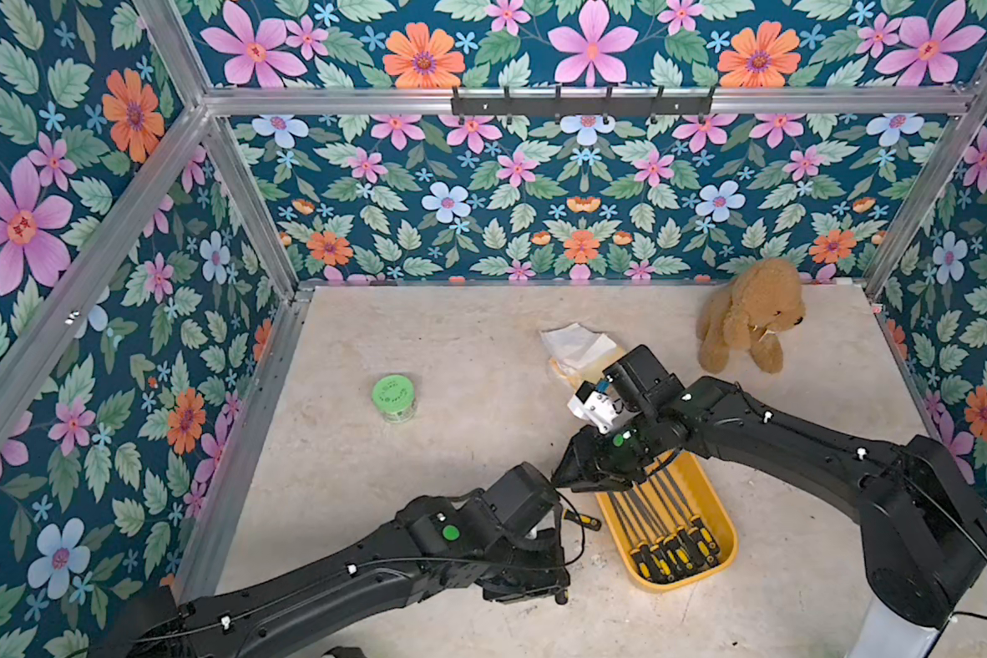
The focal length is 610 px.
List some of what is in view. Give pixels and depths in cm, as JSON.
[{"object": "yellow plastic storage box", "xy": [715, 520], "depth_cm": 88.5}, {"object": "file tool five", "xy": [662, 548], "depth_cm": 87.7}, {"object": "file tool four", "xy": [675, 547], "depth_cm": 87.1}, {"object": "file tool three", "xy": [675, 534], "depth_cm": 89.4}, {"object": "file tool seven", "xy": [641, 549], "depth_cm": 87.7}, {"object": "file tool six", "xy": [655, 551], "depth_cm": 87.7}]
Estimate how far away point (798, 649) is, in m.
0.809
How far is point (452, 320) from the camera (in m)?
1.175
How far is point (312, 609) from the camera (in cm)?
47.0
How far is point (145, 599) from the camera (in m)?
0.433
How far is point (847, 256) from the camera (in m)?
1.221
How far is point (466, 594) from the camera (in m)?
0.860
